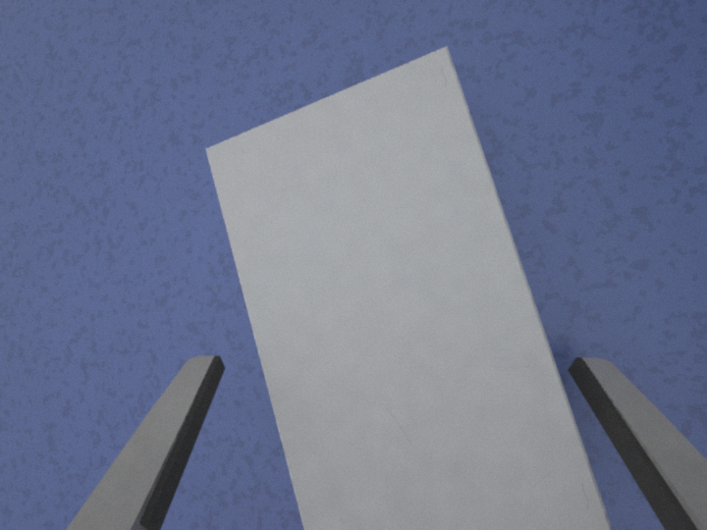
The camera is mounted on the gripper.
Prompt: depth from camera for pixel 614,266
Give it in mm. Roughly is fine.
Response: approximately 100 mm

Prompt: At what distance from the camera does pixel 166,162 appear, in mm? Roughly is fine.
Response: approximately 136 mm

Prompt: how far is it pixel 614,266 to the box seen at 399,316
Give it in mm. Roughly is fine.
Response: approximately 73 mm

